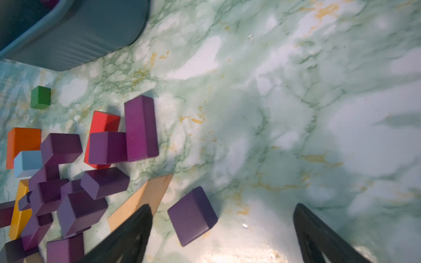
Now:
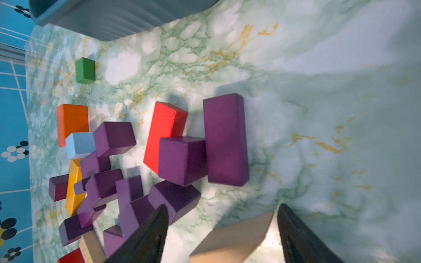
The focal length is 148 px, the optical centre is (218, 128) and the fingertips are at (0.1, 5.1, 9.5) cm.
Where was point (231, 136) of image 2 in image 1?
[140, 124]
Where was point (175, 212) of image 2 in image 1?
[99, 187]
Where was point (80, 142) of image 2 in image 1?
[29, 159]
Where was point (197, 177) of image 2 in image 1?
[120, 160]
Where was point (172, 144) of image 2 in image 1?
[97, 135]
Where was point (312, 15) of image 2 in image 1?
[184, 45]
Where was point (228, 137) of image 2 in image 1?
[138, 125]
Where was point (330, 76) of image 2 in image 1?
[194, 78]
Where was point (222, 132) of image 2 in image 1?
[135, 123]
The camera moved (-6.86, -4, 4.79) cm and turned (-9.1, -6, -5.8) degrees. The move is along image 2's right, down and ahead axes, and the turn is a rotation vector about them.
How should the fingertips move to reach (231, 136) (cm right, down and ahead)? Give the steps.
Same point in image 1: (140, 124)
Lens distortion: small
Without the rotation = (140, 124) rotated by (9.1, 6, 5.8) degrees = (159, 94)
Shift in x = 159 - 231 = -72 px
Pixels from centre = 159 - 218 = -59 px
Depth = (focal length × move right - pixels from centre × move ahead) / shift = (148 × (-6.86) - (-59) × 4.79) / (-72) = (-1015.28 - (-282.61)) / (-72) = -732.67 / (-72) = 10.2 cm
Right of the camera = (x - centre x) × depth / focal length = (231 - 218) × 10.2 / 148 = 0.9 cm
Down from the camera = (y - centre y) × depth / focal length = (136 - 128) × 10.2 / 148 = 0.6 cm
From the fingertips = (right, down, depth) - fingertips = (0.9, 0.6, 10.2) - (0.1, 5.1, 9.5) = (0.8, -4.5, 0.7) cm
Would closing now pinch that exact spot? no
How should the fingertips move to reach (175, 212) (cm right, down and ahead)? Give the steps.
Same point in image 1: (99, 187)
Lens distortion: small
Without the rotation = (99, 187) rotated by (9.1, 6, 5.8) degrees = (123, 148)
Shift in y = 148 - 212 = -64 px
Pixels from centre = 148 - 128 = 20 px
Depth = (focal length × move down - pixels from centre × move ahead) / shift = (148 × (-4) - 20 × 4.79) / (-64) = (-592 - 95.8) / (-64) = -687.8 / (-64) = 10.7 cm
Right of the camera ≈ -3.2 cm
Down from the camera ≈ 5.7 cm
From the fingertips = (right, down, depth) - fingertips = (-3.2, 5.7, 10.7) - (0.1, 5.1, 9.5) = (-3.3, 0.6, 1.2) cm
Would closing now pinch that exact spot? maybe
